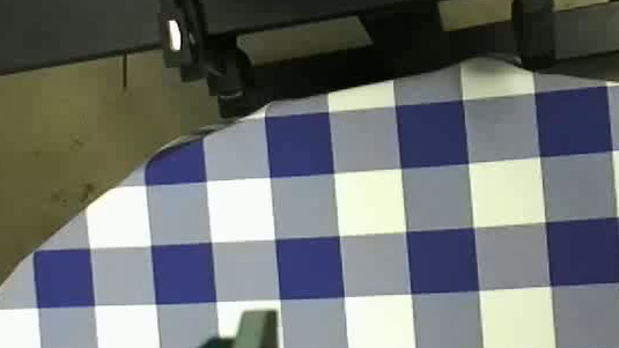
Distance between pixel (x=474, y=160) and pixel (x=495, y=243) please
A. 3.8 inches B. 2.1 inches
B. 2.1 inches
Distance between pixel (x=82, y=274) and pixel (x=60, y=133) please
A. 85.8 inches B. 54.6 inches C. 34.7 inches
C. 34.7 inches
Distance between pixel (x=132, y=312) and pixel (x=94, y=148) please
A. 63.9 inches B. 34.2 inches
B. 34.2 inches
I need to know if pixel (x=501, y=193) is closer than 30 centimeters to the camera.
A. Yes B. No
B. No
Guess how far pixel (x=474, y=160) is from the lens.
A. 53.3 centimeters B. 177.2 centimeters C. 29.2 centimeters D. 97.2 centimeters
A. 53.3 centimeters
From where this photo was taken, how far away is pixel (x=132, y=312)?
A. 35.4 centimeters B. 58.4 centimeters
B. 58.4 centimeters
